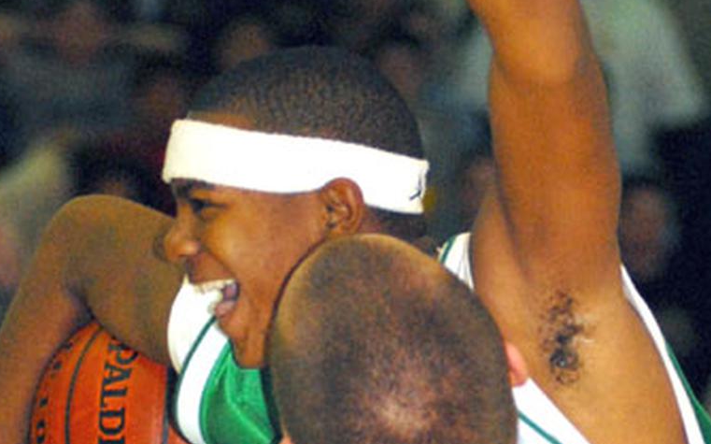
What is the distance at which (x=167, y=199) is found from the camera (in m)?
8.42

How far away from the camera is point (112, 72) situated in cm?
1068

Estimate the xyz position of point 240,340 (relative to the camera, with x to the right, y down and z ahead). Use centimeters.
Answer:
(-18, 19, 518)

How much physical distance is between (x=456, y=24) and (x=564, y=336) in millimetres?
6993

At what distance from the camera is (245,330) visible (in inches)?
202

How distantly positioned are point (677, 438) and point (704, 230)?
4.24 metres

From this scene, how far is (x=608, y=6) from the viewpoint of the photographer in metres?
11.1

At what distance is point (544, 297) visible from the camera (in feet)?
15.6

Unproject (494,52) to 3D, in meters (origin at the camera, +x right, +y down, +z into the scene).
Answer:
(0.18, -0.22, 4.31)

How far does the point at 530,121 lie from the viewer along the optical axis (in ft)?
14.3

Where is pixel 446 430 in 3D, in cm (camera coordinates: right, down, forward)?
(10, 23, 371)

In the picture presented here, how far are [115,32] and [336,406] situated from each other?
7.16 m

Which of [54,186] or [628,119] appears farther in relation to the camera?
[628,119]

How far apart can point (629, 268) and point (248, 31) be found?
1823 mm

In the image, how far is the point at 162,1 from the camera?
1186cm

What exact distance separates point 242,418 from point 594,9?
5.65 m

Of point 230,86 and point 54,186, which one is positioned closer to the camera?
point 230,86

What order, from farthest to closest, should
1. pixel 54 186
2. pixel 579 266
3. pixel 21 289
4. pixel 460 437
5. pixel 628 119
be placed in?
1. pixel 628 119
2. pixel 54 186
3. pixel 21 289
4. pixel 579 266
5. pixel 460 437

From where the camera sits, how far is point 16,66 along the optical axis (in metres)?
10.7

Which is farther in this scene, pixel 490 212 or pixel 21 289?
pixel 21 289

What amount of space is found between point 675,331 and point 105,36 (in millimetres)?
2510

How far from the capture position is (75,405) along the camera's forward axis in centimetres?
608

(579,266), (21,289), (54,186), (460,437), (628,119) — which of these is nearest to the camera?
(460,437)
